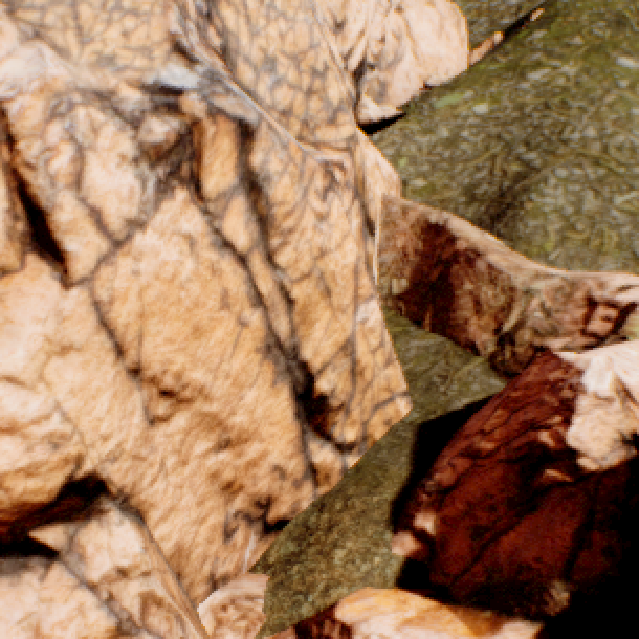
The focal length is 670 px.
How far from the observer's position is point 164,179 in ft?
45.0

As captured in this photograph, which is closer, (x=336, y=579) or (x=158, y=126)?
(x=158, y=126)

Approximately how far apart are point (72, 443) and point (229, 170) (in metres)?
6.65

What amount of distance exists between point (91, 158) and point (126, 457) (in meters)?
5.80

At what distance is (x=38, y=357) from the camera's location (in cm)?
1152

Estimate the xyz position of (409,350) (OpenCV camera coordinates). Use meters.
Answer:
(3.16, 1.31, 25.16)

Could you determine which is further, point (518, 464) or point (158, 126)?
point (518, 464)

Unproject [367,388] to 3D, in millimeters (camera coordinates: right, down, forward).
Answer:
(1378, 2202, 20566)

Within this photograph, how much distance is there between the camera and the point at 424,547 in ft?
57.4

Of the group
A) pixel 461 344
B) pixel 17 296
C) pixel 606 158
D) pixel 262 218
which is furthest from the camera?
pixel 606 158

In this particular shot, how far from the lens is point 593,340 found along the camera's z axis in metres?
21.9

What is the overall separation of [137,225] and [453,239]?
53.1ft

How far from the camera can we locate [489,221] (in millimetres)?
29188

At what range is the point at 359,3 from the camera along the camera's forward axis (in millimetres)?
34683

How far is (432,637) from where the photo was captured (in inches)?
565

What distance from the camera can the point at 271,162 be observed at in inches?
610

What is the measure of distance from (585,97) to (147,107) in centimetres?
2616

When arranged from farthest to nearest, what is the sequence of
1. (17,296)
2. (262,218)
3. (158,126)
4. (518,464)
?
(518,464) > (262,218) > (158,126) > (17,296)

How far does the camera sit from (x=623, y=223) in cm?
2753

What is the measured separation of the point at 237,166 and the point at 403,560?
1075 cm

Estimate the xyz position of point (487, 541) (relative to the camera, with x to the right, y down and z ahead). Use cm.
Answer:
(406, 551, 1640)

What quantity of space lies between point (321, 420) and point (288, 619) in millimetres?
5598

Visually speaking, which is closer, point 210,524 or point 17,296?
point 17,296
